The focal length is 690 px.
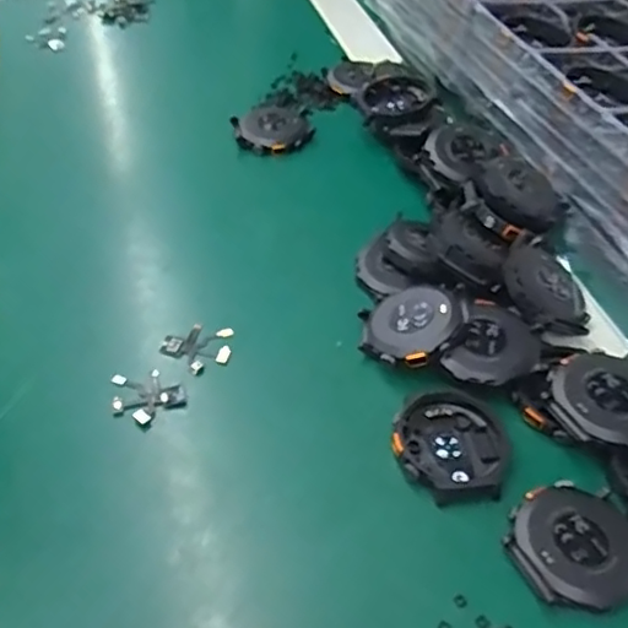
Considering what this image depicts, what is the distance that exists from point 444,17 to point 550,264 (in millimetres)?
236

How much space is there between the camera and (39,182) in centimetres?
48.6

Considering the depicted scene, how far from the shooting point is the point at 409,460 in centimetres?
31.2

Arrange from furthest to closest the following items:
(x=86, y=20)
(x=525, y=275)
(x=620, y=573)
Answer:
(x=86, y=20) → (x=525, y=275) → (x=620, y=573)

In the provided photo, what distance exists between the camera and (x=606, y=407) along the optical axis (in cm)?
32.3

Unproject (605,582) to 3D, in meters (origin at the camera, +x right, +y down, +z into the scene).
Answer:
(0.112, 0.104, 0.283)

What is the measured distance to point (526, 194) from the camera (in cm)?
40.7

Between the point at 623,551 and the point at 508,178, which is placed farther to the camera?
the point at 508,178

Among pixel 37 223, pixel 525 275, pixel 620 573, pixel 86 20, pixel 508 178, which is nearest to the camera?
pixel 620 573

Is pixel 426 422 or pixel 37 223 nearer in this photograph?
pixel 426 422

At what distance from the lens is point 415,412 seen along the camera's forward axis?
0.335 m

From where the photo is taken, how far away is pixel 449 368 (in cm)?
34.3

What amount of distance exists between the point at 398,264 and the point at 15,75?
0.370 m

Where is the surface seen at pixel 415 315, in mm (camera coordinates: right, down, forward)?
(50, 1, 354)

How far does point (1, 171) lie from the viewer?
0.461 meters

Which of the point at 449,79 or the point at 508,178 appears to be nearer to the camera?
the point at 508,178

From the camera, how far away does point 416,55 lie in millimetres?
560

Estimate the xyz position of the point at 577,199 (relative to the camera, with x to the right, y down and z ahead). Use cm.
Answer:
(15.2, -6.7, 42.1)

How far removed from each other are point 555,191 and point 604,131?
44 millimetres

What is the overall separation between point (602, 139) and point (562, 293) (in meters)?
0.101

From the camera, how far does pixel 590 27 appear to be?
1.649 feet

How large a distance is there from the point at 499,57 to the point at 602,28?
8.8cm
